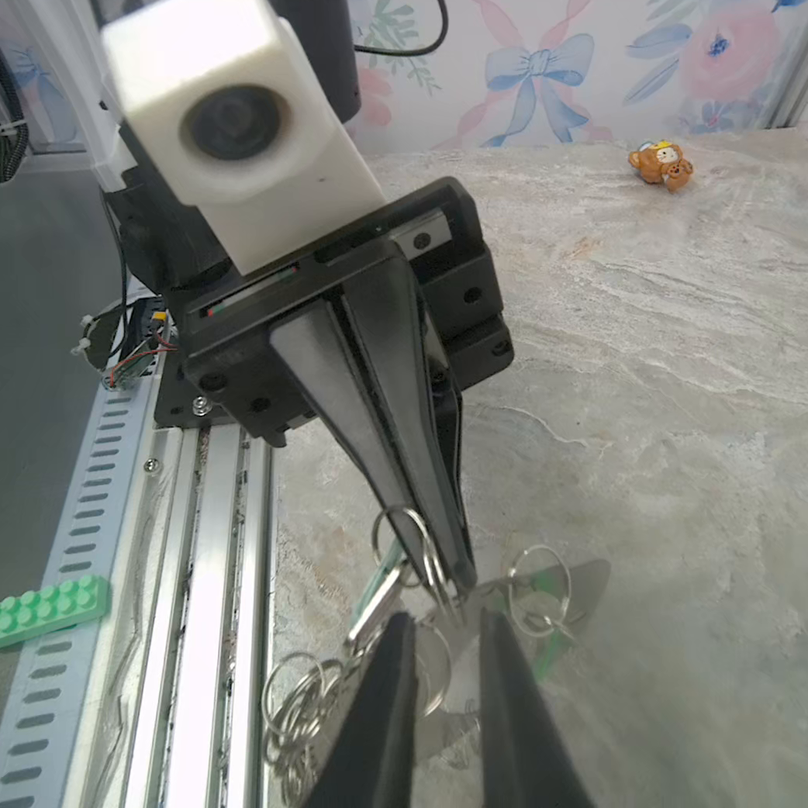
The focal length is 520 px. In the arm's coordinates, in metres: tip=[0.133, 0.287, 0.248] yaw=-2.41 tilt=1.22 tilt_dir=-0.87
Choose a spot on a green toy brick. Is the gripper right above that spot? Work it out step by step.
Green toy brick: pixel (42, 609)
Going straight down, the gripper lands at: (426, 791)
Error right in the image ~ -0.222 m
Error up in the image ~ 0.072 m
Image right, in the arm's axes = (cos(yaw), sin(yaw)) = (cos(-2.41), sin(-2.41)) = (-0.744, -0.668)
Image up, in the arm's axes = (-sin(yaw), cos(yaw)) = (0.668, -0.744)
Move = error right * image right + error up * image up = -0.222 * (-0.744, -0.668) + 0.072 * (0.668, -0.744) = (0.213, 0.095) m
Target = tip + move = (0.133, 0.287) + (0.213, 0.095) = (0.346, 0.382) m
Length of the move = sqrt(0.213**2 + 0.095**2) = 0.233 m
Lined up (within 0.02 m)? 0.233 >= 0.02, so no
